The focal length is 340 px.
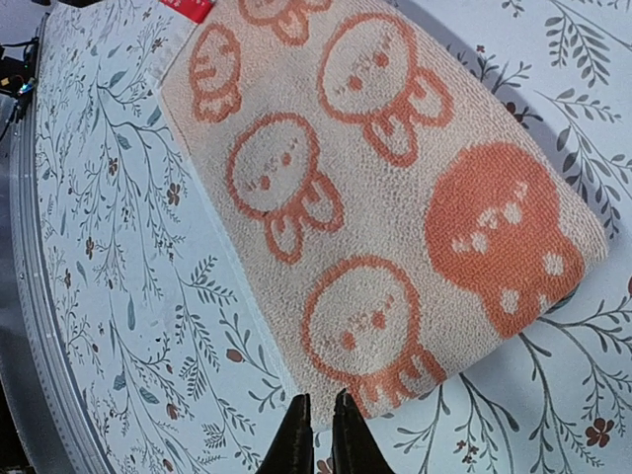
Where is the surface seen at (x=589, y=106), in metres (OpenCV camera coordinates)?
(0.109, -0.052, 0.098)

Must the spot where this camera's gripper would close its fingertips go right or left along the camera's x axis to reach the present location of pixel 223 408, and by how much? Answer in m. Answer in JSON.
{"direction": "left", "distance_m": 0.055}

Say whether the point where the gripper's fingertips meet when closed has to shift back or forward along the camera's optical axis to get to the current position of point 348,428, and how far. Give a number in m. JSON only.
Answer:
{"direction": "back", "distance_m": 0.023}

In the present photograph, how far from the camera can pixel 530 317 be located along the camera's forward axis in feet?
0.305

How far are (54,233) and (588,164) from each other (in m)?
0.429

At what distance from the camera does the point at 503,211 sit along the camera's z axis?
98 mm

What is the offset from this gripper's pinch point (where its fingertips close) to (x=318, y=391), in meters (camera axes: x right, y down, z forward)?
(-0.001, 0.011, 0.033)

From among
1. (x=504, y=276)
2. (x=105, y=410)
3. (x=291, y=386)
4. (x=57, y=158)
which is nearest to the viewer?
(x=504, y=276)

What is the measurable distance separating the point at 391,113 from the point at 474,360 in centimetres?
9.5

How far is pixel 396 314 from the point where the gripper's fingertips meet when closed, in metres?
0.042

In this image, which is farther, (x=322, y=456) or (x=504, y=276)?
(x=322, y=456)

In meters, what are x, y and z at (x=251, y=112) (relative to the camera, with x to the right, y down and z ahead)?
(-0.032, -0.059, 0.152)

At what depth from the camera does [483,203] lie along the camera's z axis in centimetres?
10.1

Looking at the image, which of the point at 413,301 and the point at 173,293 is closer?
the point at 413,301

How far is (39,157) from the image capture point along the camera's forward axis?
1.092 feet

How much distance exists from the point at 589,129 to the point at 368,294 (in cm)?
11.1

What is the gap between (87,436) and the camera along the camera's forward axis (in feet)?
0.844

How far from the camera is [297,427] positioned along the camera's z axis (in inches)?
2.85

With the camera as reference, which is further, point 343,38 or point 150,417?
point 150,417

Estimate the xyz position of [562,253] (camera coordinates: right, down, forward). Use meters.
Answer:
(0.078, 0.006, 0.088)

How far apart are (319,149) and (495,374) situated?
11.5 cm

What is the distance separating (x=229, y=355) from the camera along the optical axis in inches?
6.61

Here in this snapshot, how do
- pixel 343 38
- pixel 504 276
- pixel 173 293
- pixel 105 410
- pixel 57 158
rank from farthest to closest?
pixel 57 158
pixel 105 410
pixel 173 293
pixel 343 38
pixel 504 276

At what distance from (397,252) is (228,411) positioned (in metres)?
0.132

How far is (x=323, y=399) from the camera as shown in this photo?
0.412 ft

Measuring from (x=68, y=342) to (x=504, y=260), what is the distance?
0.370 metres

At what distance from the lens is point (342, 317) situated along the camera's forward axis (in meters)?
0.125
